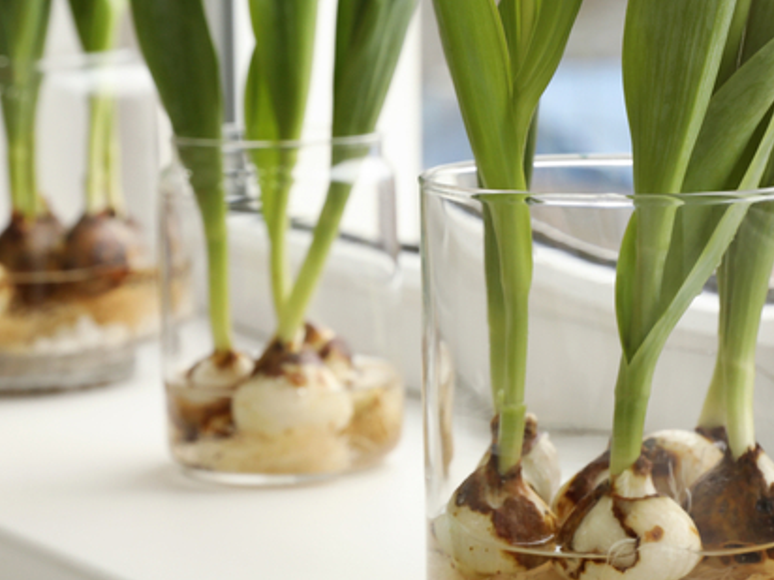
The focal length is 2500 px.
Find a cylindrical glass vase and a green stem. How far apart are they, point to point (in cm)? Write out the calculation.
Cylindrical glass vase: at (617, 425), depth ≈ 79.4 cm
Green stem: at (511, 321), depth ≈ 82.4 cm
Difference in the image plane ≈ 4.4 cm
Depth difference = 82.4 − 79.4 = 3.0 cm
Total distance = √(difference in the image plane² + depth difference²) = √(4.4² + 3.0²) = 5.3 cm
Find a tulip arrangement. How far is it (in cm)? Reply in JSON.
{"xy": [696, 34], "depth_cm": 76.9}
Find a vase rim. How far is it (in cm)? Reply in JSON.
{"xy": [602, 196], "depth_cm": 80.1}
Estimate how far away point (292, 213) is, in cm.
105.5
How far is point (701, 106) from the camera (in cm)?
77.8
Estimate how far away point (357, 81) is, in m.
1.038
